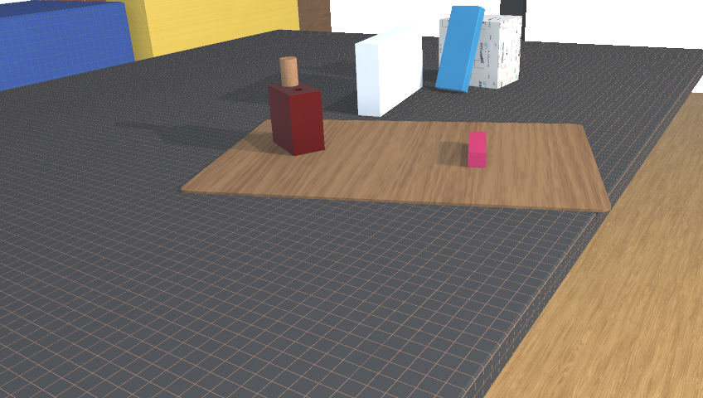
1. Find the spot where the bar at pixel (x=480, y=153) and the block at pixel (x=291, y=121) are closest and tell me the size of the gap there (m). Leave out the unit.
0.176
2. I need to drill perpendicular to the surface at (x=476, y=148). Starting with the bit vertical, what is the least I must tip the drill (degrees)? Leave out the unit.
1
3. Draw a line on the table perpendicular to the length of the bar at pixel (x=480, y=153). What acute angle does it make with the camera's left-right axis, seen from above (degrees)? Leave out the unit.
12
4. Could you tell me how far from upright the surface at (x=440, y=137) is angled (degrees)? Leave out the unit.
90
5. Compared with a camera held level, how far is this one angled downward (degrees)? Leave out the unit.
23
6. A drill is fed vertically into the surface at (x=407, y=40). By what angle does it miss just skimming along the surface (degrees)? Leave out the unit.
0
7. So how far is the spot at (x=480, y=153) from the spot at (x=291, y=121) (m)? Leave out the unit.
0.225
